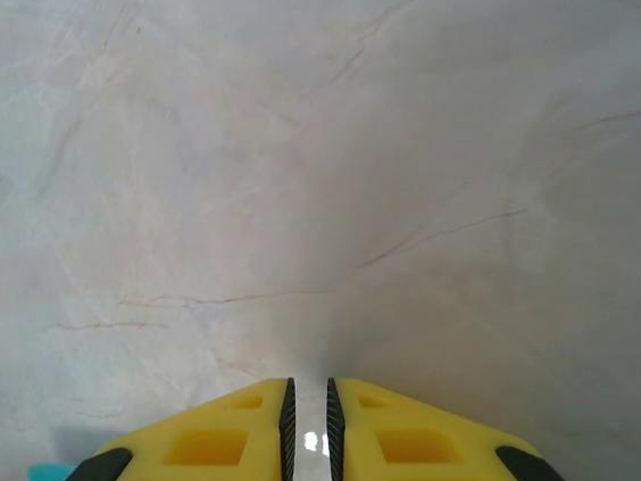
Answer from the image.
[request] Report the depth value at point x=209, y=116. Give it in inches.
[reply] Somewhere near 4.1 in.
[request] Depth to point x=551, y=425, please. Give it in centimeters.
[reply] Close to 7.7 cm.
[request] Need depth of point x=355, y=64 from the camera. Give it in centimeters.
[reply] Roughly 8.4 cm from the viewpoint.
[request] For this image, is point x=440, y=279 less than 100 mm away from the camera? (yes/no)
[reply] Yes.
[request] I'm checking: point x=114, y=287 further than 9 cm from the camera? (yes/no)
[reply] Yes.
